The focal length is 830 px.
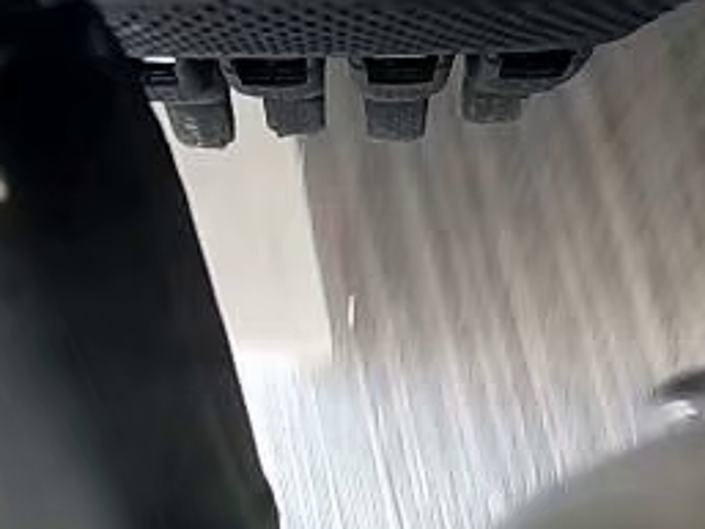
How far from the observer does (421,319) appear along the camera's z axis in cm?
70.3

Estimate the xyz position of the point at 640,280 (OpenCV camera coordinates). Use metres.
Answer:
(0.213, 0.013, 0.621)

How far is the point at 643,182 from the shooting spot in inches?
24.65

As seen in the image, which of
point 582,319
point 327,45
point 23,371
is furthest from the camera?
point 582,319

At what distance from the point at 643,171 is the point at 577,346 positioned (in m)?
0.141

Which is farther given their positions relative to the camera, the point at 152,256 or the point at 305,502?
the point at 305,502

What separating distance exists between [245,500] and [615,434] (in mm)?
599

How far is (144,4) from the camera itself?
67 millimetres

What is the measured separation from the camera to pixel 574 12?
0.073 metres

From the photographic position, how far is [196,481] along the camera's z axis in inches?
2.41

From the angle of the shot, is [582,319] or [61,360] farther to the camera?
[582,319]

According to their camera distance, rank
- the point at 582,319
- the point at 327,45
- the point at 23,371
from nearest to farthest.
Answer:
the point at 23,371 → the point at 327,45 → the point at 582,319

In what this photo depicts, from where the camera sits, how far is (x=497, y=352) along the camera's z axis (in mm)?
670

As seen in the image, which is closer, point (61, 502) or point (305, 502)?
point (61, 502)

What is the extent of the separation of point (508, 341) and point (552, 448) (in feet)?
0.293

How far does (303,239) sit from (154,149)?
630 millimetres

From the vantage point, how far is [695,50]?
0.617 metres

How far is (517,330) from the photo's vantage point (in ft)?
2.177

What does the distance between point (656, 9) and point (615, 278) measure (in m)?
0.585

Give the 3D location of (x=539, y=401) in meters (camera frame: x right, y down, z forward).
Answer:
(0.144, 0.108, 0.650)

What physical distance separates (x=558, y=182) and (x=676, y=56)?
0.124m

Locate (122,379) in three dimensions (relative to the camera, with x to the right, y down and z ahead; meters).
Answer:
(-0.016, 0.008, 0.055)

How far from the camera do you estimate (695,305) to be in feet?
1.973
